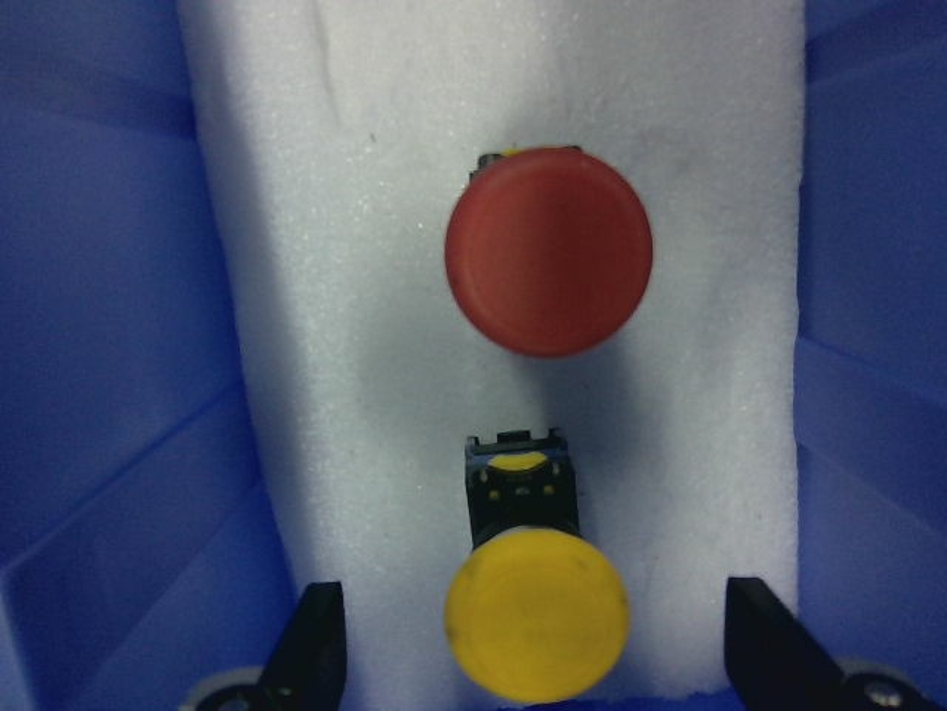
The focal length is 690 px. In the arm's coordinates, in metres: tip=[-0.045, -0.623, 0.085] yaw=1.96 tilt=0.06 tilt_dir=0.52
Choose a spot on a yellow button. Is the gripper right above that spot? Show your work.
Yellow button: at (534, 615)
Where the gripper would land: (530, 604)
Offset right in the picture: about 0.000 m
Offset up in the picture: about 0.010 m
Picture right, in the arm's axes = (cos(yaw), sin(yaw)) = (cos(1.96), sin(1.96)) = (-0.379, 0.925)
Picture up, in the arm's axes = (-sin(yaw), cos(yaw)) = (-0.925, -0.379)
Move = offset right * picture right + offset up * picture up = 0.000 * (-0.379, 0.925) + 0.010 * (-0.925, -0.379) = (-0.009, -0.004) m
Goal = tip + move = (-0.045, -0.623) + (-0.009, -0.004) = (-0.054, -0.627) m
Distance to move = sqrt((-0.009)^2 + (-0.004)^2) = 0.010 m
Lined up (within 0.02 m)? 0.010 < 0.02, so yes
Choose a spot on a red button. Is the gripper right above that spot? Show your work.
Red button: at (546, 270)
Where the gripper would land: (530, 604)
Offset right in the picture: about 0.002 m
Offset up in the picture: about 0.079 m
Picture right, in the arm's axes = (cos(yaw), sin(yaw)) = (cos(1.96), sin(1.96)) = (-0.379, 0.925)
Picture up, in the arm's axes = (-sin(yaw), cos(yaw)) = (-0.925, -0.379)
Move = offset right * picture right + offset up * picture up = 0.002 * (-0.379, 0.925) + 0.079 * (-0.925, -0.379) = (-0.074, -0.028) m
Goal = tip + move = (-0.045, -0.623) + (-0.074, -0.028) = (-0.119, -0.651) m
Distance to move = sqrt((-0.074)^2 + (-0.028)^2) = 0.079 m
Lined up (within 0.02 m)? 0.079 >= 0.02, so no
